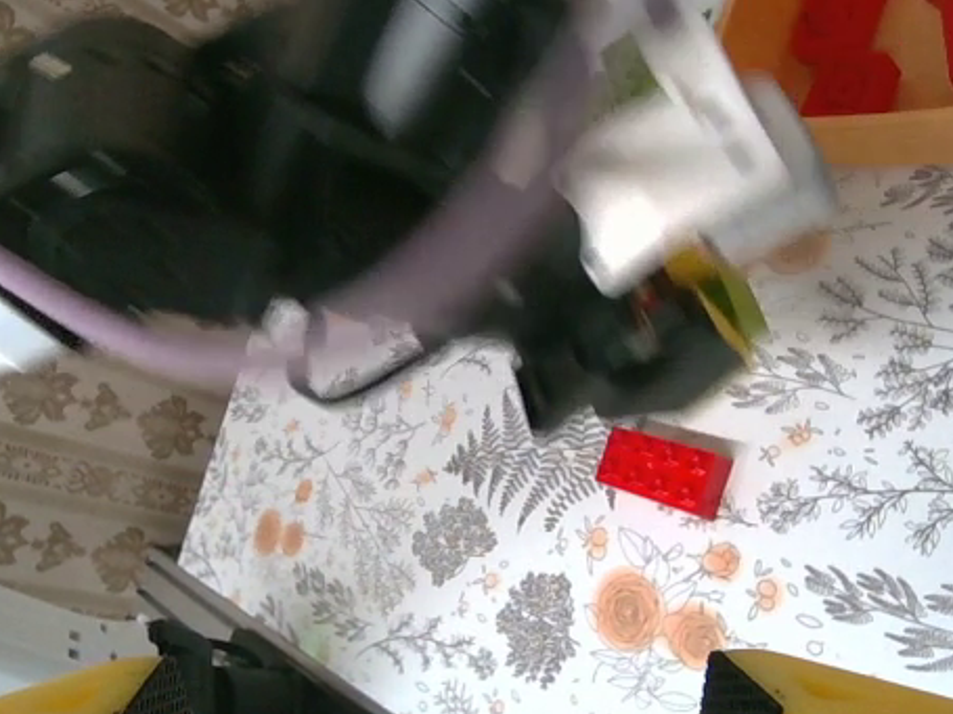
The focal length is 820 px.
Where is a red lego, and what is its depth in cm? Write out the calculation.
Location: (665, 467)
Endpoints: (606, 450), (723, 490)
Size in the image = √((723 - 606)² + (490 - 450)²) = 124 px
True size ≈ 6.3 cm
Distance from the camera = focal length × true size / size in the image = 820 × 6.3 / 124 = 41.7 cm
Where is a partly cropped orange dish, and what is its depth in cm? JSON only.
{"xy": [891, 141], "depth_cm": 34.6}
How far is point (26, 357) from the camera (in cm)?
22.3
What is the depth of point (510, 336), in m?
0.275
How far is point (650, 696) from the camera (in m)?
0.396
